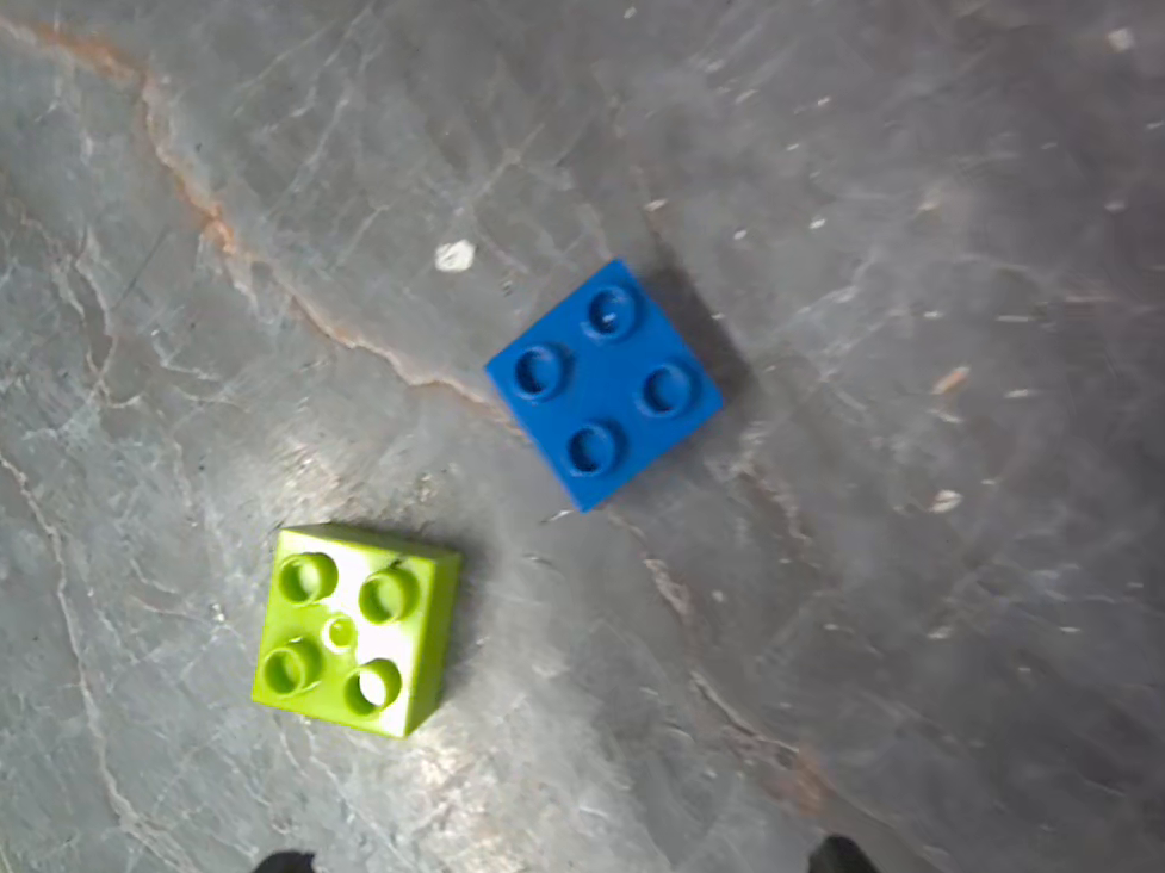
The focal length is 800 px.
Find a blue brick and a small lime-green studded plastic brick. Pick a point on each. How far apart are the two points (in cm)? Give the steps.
Blue brick: pixel (606, 385), depth ≈ 14.3 cm
Small lime-green studded plastic brick: pixel (359, 589), depth ≈ 14.7 cm
Difference in the image plane ≈ 5.7 cm
Depth difference = 14.7 - 14.3 = 0.4 cm
Distance = √(difference in the image plane² + depth difference²) = √(5.7² + 0.4²) = 5.7 cm
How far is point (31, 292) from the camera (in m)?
0.19
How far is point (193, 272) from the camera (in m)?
0.18
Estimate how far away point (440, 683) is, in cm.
16.6
